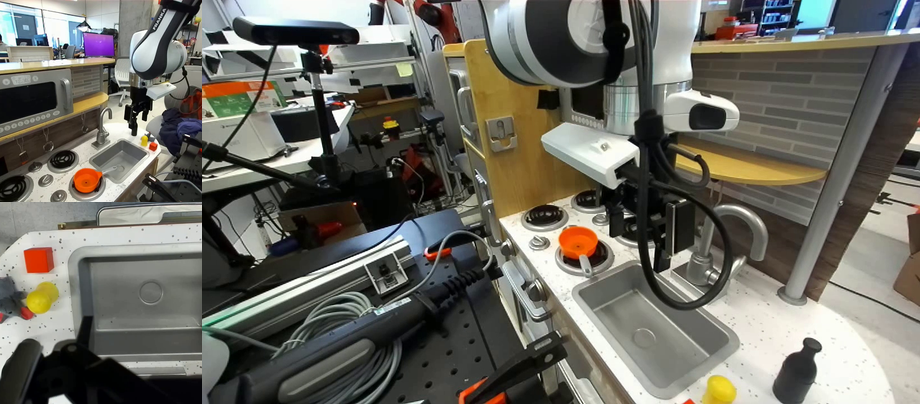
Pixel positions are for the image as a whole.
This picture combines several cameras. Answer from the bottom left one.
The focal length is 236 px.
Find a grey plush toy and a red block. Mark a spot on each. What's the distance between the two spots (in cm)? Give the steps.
Grey plush toy: at (6, 300), depth ≈ 32.4 cm
Red block: at (39, 259), depth ≈ 30.5 cm
Offset in the image plane ≈ 7.3 cm
Depth offset = 32.4 - 30.5 = 1.9 cm
Total distance = √(offset in the image plane² + depth offset²) = √(7.3² + 1.9²) = 7.5 cm
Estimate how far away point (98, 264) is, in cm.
40.2
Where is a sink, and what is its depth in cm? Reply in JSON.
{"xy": [151, 356], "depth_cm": 37.6}
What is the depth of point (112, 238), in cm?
32.2
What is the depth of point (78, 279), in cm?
34.0
